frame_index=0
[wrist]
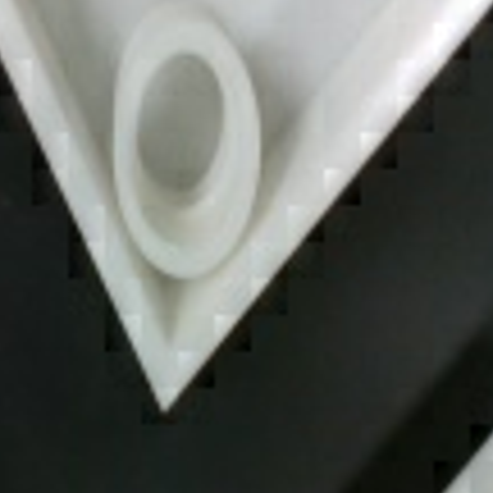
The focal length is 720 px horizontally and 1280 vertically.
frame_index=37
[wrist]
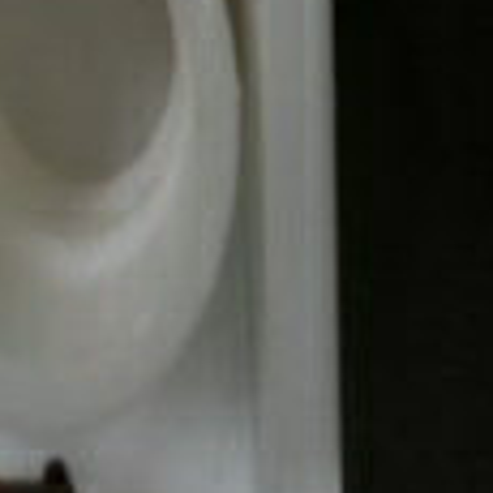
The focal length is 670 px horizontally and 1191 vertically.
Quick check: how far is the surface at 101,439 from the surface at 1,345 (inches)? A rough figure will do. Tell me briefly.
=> About 1 inch apart.
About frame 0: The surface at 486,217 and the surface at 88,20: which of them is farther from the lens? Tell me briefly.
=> The surface at 486,217 is deeper.
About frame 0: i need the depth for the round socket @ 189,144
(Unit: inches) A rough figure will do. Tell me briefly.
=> Somewhere near 7 inches.
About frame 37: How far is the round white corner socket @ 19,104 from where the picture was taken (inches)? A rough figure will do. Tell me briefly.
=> It's 3 inches away.
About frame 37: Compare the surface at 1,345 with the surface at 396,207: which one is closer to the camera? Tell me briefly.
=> That's the surface at 1,345.
